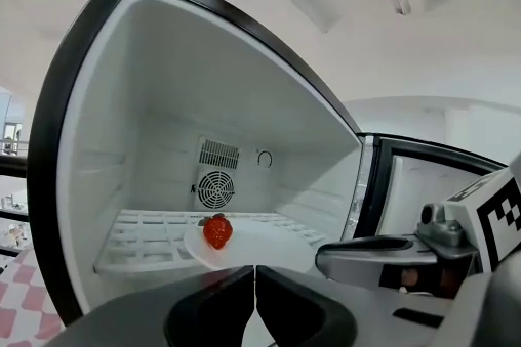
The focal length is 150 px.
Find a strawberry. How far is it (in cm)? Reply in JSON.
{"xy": [217, 229], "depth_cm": 16.3}
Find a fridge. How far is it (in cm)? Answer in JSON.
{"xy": [176, 113], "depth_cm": 23.8}
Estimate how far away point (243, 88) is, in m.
0.15
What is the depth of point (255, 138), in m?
0.34
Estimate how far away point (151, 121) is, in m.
0.22
